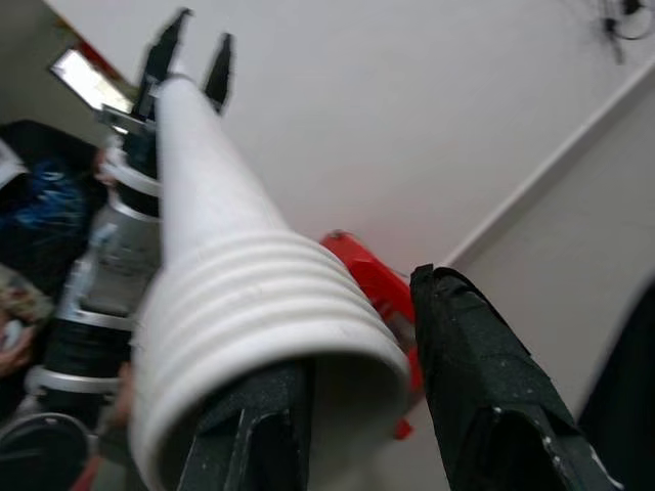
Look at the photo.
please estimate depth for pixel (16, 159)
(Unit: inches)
36.1 in
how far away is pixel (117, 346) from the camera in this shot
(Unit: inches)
13.1 in
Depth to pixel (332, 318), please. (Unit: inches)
2.8 in
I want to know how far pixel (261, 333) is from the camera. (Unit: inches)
2.6 in
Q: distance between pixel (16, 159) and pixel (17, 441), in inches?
33.5 in
